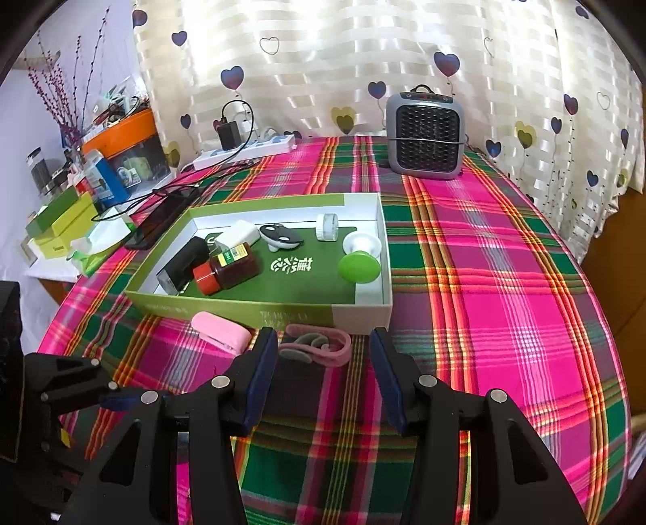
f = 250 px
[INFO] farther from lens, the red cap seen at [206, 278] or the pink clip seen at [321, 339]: The red cap.
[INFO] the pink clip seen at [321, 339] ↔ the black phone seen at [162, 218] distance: 13 inches.
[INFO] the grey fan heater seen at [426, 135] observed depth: 11 inches.
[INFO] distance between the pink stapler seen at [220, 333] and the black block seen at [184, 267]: 4 inches.
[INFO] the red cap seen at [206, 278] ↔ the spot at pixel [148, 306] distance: 3 inches.
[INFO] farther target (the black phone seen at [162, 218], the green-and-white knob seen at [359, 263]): The black phone.
